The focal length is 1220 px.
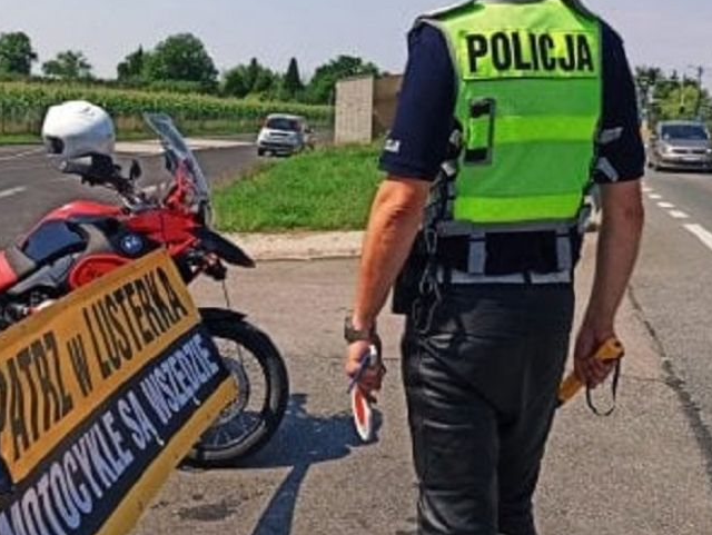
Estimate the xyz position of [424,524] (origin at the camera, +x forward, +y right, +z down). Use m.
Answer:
(3.07, 0.17, 0.64)

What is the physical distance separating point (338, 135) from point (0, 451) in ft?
135

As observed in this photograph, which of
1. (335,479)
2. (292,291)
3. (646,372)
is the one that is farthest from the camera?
(292,291)

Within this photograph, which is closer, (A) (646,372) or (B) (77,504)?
(B) (77,504)

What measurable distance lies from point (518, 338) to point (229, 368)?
2470 millimetres

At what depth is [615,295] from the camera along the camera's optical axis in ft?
10.8

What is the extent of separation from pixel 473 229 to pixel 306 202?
1523 centimetres

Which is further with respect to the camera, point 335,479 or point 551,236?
point 335,479

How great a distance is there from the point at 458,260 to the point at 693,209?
1856 centimetres

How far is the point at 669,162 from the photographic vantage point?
121ft

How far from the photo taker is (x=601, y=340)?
344 cm

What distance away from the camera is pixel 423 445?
9.96 feet

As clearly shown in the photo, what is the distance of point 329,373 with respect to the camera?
7.42 m

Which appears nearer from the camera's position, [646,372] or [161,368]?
[161,368]

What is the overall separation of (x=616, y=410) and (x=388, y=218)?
4.14m

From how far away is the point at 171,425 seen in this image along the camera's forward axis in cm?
399

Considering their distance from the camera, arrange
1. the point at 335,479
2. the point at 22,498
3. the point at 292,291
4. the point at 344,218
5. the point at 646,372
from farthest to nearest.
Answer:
the point at 344,218 → the point at 292,291 → the point at 646,372 → the point at 335,479 → the point at 22,498

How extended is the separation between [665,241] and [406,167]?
1279 centimetres

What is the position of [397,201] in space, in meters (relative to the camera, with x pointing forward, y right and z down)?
(2.84, 0.10, -0.15)

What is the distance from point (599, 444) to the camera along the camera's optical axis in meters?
6.01

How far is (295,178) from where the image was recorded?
79.1 feet

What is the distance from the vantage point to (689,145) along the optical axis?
36.8m

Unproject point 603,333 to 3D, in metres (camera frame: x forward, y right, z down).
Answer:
(3.42, 0.69, 0.18)
